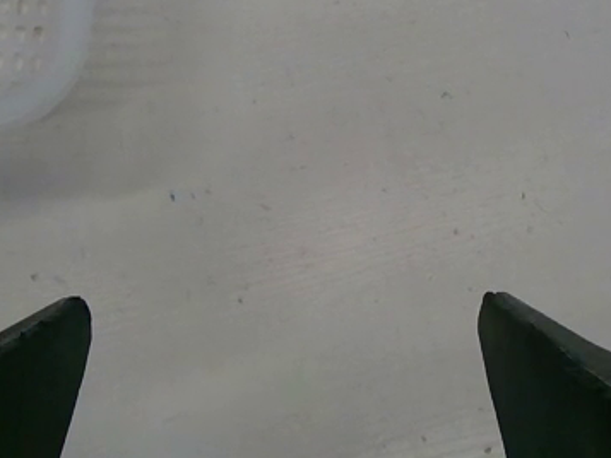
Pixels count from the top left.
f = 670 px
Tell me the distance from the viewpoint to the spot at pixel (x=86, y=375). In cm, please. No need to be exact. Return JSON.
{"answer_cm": 33}
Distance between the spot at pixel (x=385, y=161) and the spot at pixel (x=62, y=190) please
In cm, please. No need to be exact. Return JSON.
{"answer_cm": 17}
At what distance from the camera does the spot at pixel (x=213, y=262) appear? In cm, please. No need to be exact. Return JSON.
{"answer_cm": 34}
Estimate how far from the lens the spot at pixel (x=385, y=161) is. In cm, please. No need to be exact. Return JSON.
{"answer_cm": 36}
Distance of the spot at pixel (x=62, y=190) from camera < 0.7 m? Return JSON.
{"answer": true}
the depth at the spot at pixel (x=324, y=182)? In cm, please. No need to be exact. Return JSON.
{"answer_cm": 35}
